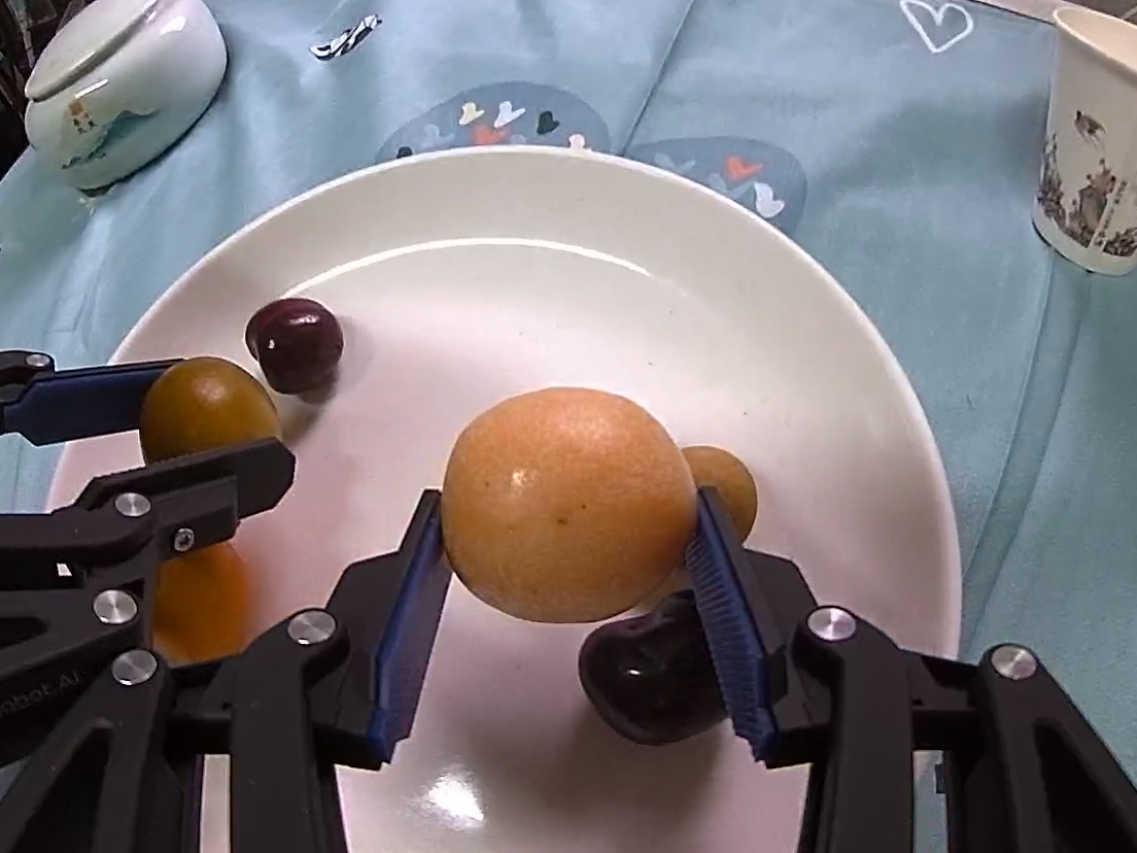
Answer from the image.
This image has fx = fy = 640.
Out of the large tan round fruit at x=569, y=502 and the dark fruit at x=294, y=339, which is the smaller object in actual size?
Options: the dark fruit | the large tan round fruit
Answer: the dark fruit
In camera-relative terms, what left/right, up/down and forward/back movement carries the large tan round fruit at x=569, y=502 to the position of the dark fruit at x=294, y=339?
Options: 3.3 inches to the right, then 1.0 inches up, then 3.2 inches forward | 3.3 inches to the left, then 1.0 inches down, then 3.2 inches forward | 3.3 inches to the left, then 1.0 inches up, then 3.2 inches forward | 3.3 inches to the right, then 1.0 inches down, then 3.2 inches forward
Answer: 3.3 inches to the left, then 1.0 inches up, then 3.2 inches forward
